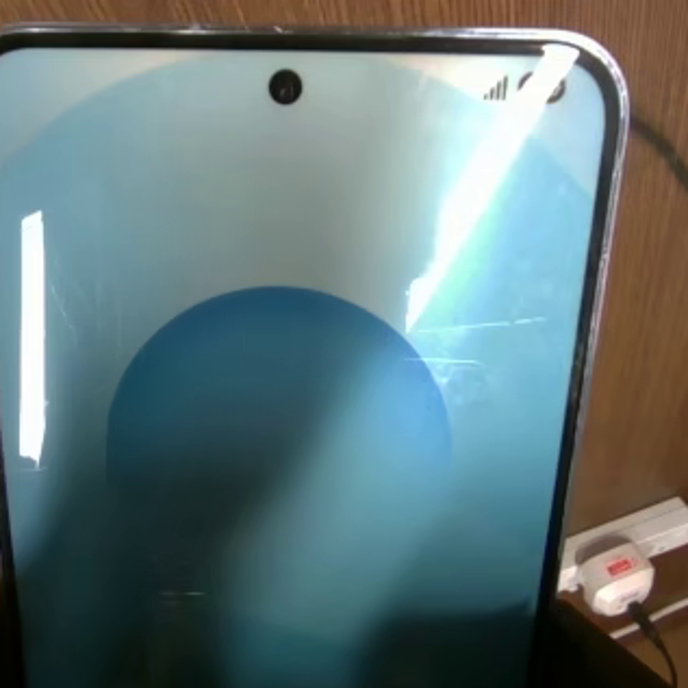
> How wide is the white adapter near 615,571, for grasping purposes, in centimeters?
5.5 centimeters, roughly.
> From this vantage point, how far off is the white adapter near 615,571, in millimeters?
Estimated at 530 millimeters.
